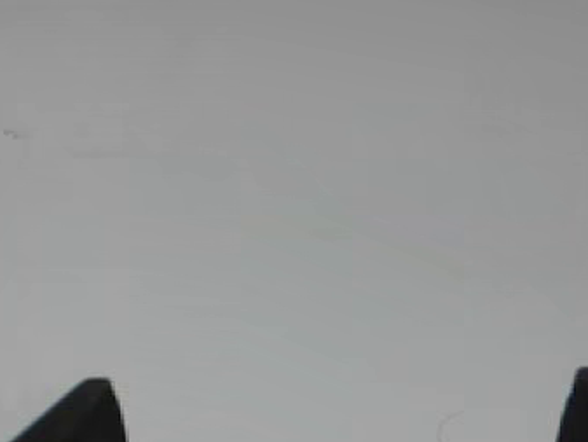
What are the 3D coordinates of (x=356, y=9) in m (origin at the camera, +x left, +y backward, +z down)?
(-0.039, -0.528, -0.128)

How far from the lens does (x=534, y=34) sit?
51.2 cm

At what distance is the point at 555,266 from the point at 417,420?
0.11 metres

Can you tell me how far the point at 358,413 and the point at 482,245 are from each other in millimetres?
110

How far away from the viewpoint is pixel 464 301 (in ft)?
1.26

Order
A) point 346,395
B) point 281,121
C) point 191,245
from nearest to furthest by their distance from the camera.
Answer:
point 346,395, point 191,245, point 281,121

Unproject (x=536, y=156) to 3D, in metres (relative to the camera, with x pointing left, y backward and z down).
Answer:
(-0.128, -0.446, -0.034)

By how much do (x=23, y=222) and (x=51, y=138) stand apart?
0.187 feet

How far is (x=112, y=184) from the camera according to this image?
17.03 inches

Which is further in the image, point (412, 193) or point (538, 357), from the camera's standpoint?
point (412, 193)

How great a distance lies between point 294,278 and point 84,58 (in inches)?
7.60

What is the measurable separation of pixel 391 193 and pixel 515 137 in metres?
0.08

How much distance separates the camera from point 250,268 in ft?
1.31

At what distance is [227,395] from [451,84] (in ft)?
0.75

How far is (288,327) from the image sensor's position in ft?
1.23

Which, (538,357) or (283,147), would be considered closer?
(538,357)

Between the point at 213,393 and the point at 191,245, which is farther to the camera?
the point at 191,245

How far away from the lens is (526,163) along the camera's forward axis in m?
0.44

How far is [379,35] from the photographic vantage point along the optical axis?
1.678 feet

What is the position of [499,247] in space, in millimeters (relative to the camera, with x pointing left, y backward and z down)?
(-99, -406, 12)

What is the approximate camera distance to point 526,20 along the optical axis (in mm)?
521

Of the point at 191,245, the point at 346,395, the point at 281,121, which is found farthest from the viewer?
the point at 281,121

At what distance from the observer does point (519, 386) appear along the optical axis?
355 millimetres
